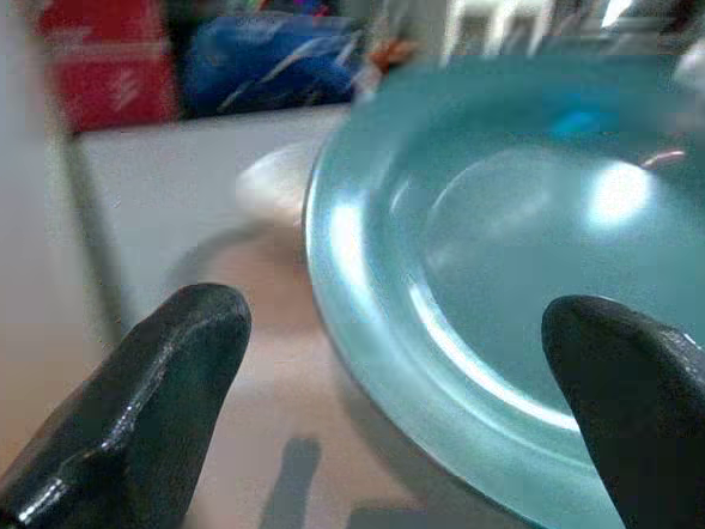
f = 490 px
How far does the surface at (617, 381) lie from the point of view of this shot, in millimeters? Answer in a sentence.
From where the picture was taken, the surface at (617, 381) is about 81 mm away.
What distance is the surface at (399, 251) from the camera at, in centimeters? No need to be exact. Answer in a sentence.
In camera coordinates, the surface at (399, 251) has a depth of 17 cm.
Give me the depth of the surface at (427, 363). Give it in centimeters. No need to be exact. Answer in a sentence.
In this image, the depth of the surface at (427, 363) is roughly 16 cm.
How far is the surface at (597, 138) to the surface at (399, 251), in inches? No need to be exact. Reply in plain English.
Straight-line distance, the surface at (597, 138) to the surface at (399, 251): 4 in.
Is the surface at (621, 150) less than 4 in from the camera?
nope
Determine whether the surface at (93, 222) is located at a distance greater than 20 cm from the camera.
yep
